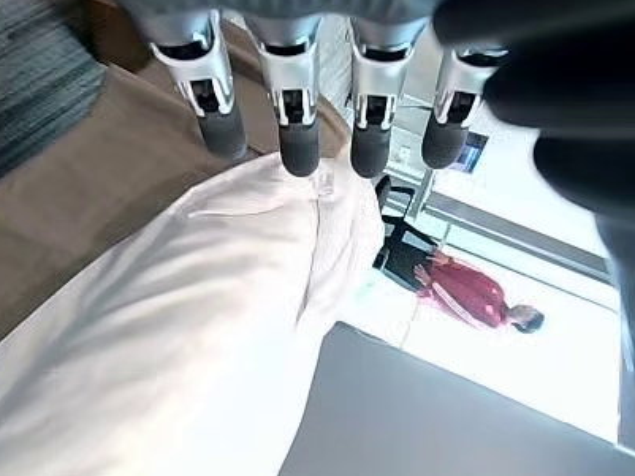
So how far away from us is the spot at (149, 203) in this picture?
555 mm.
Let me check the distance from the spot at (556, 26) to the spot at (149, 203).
536 mm.
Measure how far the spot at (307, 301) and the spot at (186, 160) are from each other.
214 mm.
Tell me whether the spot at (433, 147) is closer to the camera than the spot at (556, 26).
No.
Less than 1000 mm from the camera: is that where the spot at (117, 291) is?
Yes.
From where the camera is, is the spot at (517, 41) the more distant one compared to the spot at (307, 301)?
No.
